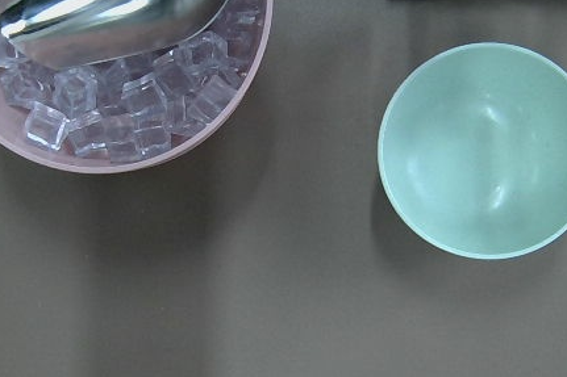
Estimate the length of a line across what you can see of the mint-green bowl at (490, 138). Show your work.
True size ~ 13.5 cm
Edge pixels: (490, 44), (490, 258)
Size in pixels = 258 - 44 = 214 px
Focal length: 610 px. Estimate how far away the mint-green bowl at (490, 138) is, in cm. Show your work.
Depth = focal length * true size / size in pixels = 610 * 13.5 / 214 = 38.5 cm
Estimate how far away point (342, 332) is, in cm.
43.1
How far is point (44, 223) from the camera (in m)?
0.445
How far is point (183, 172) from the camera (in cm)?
44.2
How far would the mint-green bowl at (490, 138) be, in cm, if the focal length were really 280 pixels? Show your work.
Depth = focal length * true size / size in pixels = 280 * 13.5 / 214 = 17.7 cm
